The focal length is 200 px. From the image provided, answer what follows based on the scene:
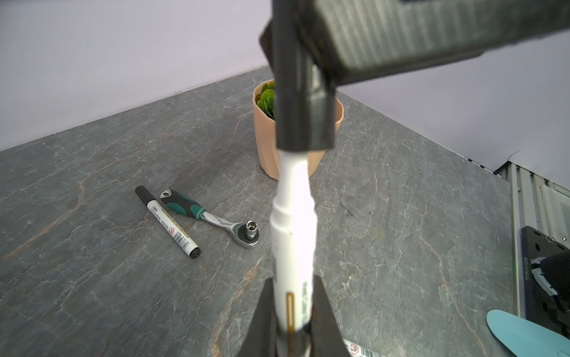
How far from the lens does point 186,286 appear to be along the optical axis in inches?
9.22

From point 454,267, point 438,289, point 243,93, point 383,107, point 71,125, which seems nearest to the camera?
point 438,289

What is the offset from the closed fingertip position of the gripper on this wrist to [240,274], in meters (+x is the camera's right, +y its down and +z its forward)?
(-0.060, 0.065, 0.157)

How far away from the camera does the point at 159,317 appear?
21.3 cm

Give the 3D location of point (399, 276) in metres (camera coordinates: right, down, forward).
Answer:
(0.156, 0.132, 0.280)

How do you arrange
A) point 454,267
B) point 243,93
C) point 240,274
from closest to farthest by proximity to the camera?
point 240,274 → point 454,267 → point 243,93

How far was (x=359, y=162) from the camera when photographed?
42.0cm

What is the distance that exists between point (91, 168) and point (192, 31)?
13.60 inches

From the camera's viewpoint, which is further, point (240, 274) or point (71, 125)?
point (71, 125)

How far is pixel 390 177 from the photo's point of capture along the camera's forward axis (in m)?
0.406

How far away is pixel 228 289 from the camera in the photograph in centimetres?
23.9

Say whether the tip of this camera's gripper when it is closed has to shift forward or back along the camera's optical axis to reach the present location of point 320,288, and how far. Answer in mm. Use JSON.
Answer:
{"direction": "back", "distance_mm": 24}

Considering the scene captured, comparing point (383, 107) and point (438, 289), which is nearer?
point (438, 289)

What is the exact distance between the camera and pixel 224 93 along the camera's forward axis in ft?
1.676

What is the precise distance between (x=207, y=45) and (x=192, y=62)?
0.056 meters

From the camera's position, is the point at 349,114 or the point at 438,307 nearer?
the point at 438,307

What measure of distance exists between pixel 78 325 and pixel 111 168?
8.12 inches

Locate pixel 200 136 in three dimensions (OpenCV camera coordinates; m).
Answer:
(-0.173, -0.072, 0.398)

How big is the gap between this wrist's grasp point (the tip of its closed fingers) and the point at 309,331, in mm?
30

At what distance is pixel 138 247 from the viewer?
253mm

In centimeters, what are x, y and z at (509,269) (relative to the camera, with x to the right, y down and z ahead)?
(34.8, 13.8, 31.3)

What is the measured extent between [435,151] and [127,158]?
651 mm

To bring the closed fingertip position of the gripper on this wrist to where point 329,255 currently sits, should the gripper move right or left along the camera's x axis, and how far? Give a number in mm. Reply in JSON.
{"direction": "right", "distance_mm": 59}

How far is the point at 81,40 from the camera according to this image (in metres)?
0.338

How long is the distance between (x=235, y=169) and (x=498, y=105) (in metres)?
0.607

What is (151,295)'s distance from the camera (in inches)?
8.82

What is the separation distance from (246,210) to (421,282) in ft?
0.876
